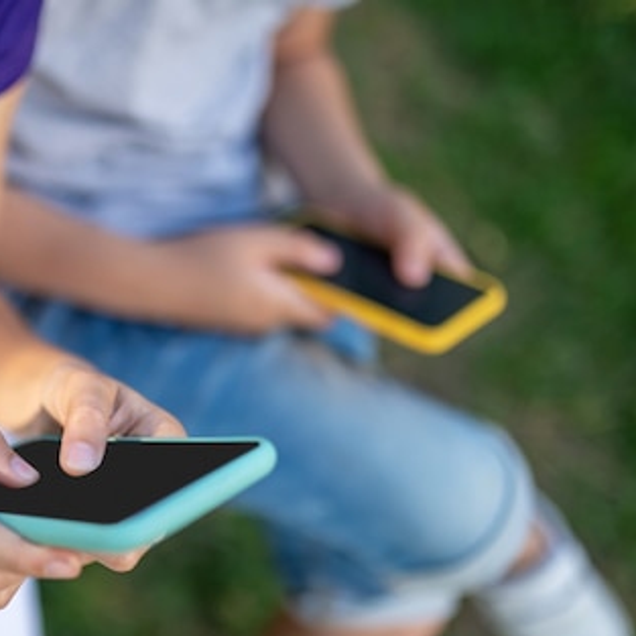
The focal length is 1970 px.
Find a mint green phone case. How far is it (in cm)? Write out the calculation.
Pixel: (157, 511)
Endpoints: (31, 539), (275, 462)
Size in pixels = sqrt((275 - 31)^2 + (539 - 462)^2) = 256 px
Actual size ≈ 9.0 cm
Depth = focal length * actual size / size in pixels = 1970 * 9.0 / 256 = 69.3 cm
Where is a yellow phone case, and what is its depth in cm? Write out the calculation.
Pixel: (407, 324)
Endpoints: (305, 291), (496, 315)
Size in pixels = sqrt((496 - 305)^2 + (315 - 291)^2) = 193 px
Actual size ≈ 10.1 cm
Depth = focal length * actual size / size in pixels = 1970 * 10.1 / 193 = 103.1 cm
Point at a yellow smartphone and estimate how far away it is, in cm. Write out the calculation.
Pixel: (401, 301)
Endpoints: (295, 273), (488, 322)
Size in pixels = sqrt((488 - 295)^2 + (322 - 273)^2) = 199 px
Actual size ≈ 10.6 cm
Depth = focal length * actual size / size in pixels = 1970 * 10.6 / 199 = 104.9 cm
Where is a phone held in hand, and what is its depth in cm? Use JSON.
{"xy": [120, 490], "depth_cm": 71.1}
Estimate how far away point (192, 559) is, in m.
1.38
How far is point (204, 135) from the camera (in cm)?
109.7
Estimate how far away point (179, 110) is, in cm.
106.8
